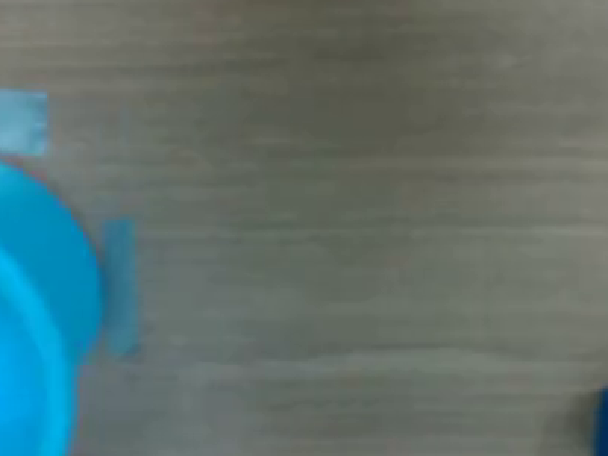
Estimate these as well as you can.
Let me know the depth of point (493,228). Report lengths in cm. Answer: 27.4 cm
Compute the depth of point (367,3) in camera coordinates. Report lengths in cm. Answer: 25.6 cm
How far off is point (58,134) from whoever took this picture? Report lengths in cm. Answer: 26.5 cm
